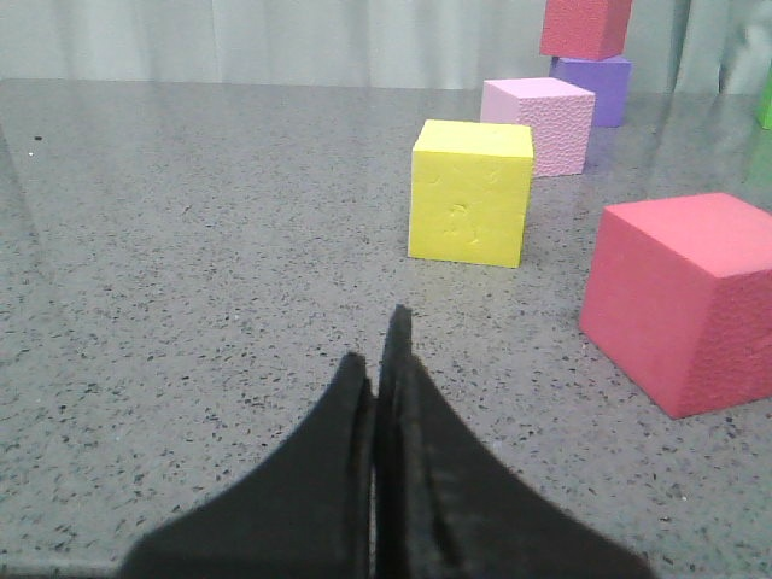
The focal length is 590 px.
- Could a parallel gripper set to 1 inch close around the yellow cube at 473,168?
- no
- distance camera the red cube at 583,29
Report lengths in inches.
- approximately 21.6 inches
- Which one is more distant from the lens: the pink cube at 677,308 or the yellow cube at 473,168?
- the yellow cube
